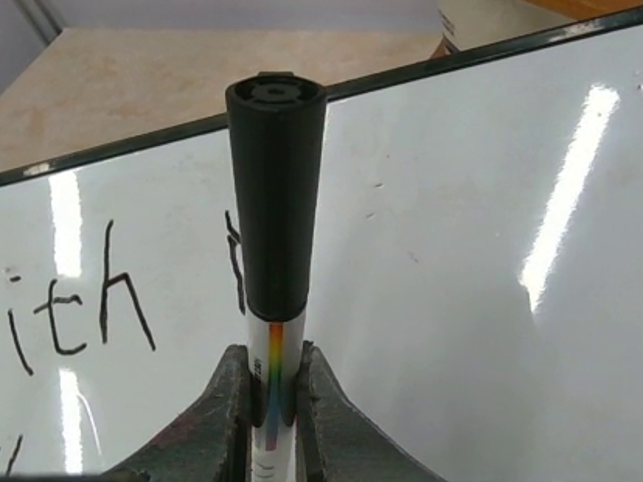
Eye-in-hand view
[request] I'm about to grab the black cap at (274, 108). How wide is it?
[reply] 0.5 inches
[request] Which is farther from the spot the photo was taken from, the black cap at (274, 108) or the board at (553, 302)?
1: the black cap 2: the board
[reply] 2
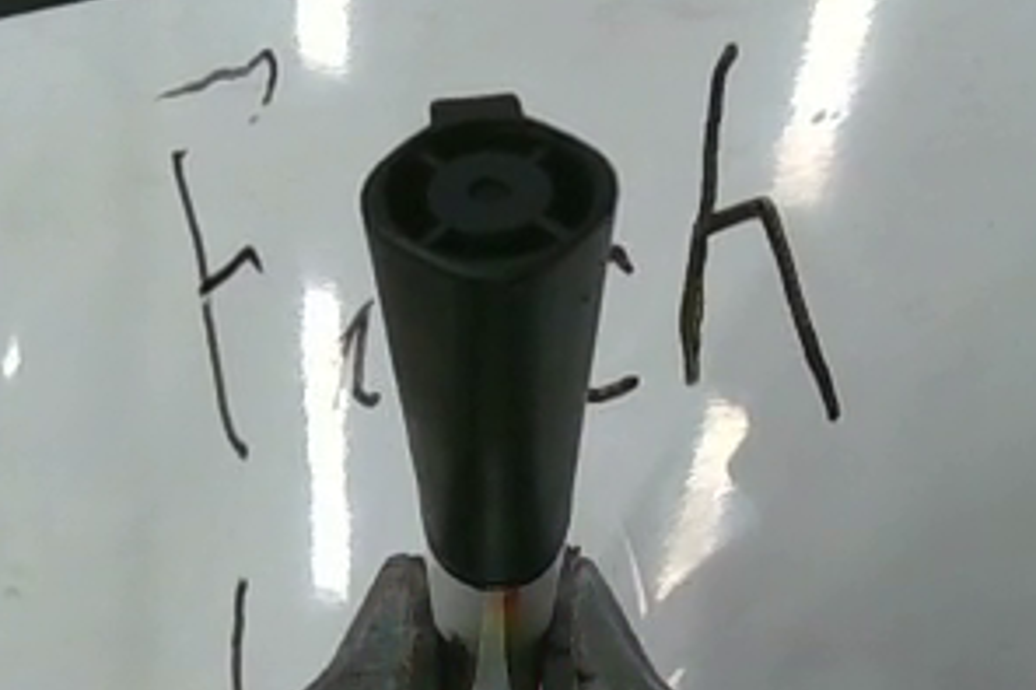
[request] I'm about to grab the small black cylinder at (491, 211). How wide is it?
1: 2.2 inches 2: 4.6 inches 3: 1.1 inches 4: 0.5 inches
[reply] 4
